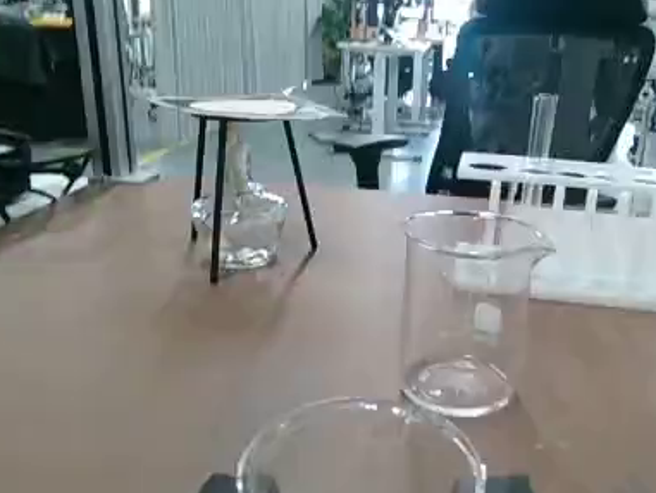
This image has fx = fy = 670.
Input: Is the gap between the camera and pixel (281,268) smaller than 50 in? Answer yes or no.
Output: Yes.
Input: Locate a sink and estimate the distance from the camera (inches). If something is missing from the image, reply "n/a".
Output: n/a
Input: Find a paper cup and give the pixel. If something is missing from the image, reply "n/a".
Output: n/a
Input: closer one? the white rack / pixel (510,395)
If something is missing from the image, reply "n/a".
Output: Pixel (510,395).
